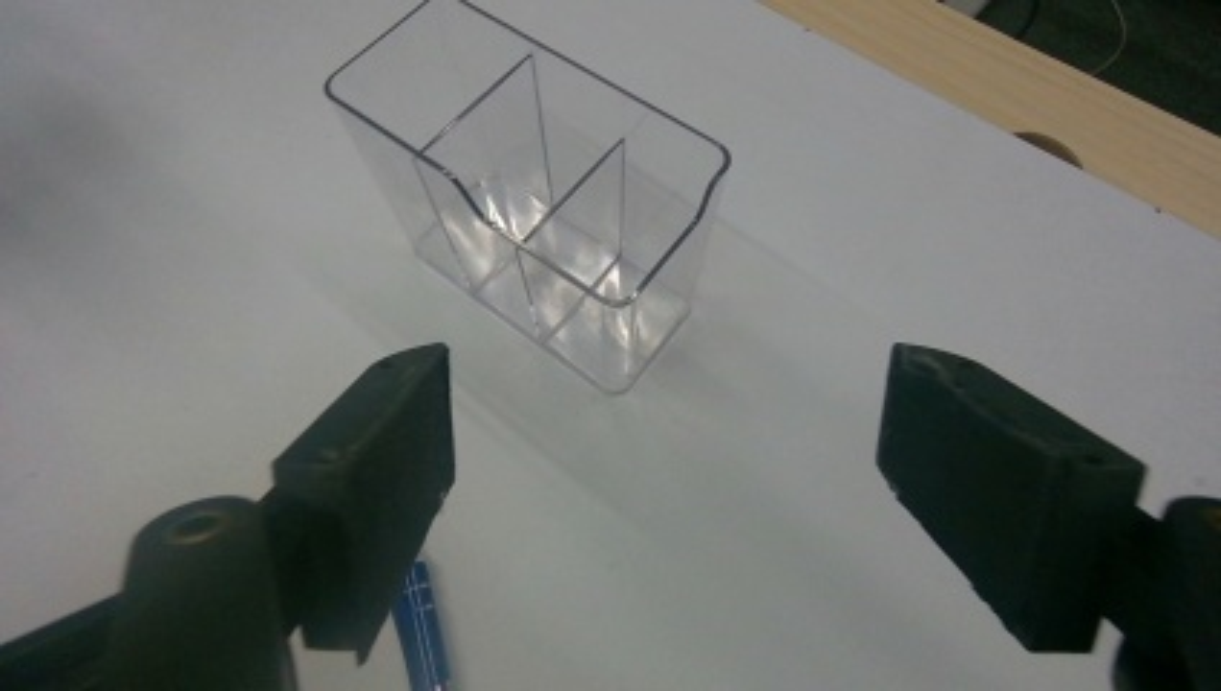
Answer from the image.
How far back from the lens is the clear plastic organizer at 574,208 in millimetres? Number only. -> 227
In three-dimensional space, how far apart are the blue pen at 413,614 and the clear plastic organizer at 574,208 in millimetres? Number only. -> 161
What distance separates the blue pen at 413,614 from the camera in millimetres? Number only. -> 231
